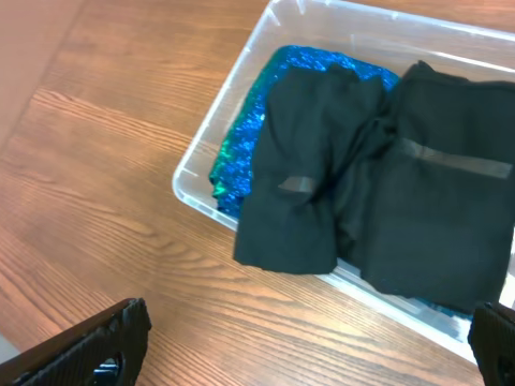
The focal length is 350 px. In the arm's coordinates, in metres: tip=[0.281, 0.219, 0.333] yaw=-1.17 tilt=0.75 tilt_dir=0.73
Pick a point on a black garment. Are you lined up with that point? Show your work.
Black garment: pixel (318, 133)
Going straight down, the gripper lands at: (383, 300)
Error right in the picture: about -0.046 m
Error up in the picture: about 0.141 m
Picture right, in the arm's axes = (cos(yaw), sin(yaw)) = (cos(-1.17), sin(-1.17)) = (0.390, -0.921)
Picture up, in the arm's axes = (-sin(yaw), cos(yaw)) = (0.921, 0.390)
Move = error right * picture right + error up * picture up = -0.046 * (0.390, -0.921) + 0.141 * (0.921, 0.390) = (0.112, 0.097) m
New position = tip + move = (0.281, 0.219) + (0.112, 0.097) = (0.393, 0.316) m
Length of the move = sqrt(0.112^2 + 0.097^2) = 0.148 m
Lined up (within 0.02 m)? 0.148 >= 0.02, so no
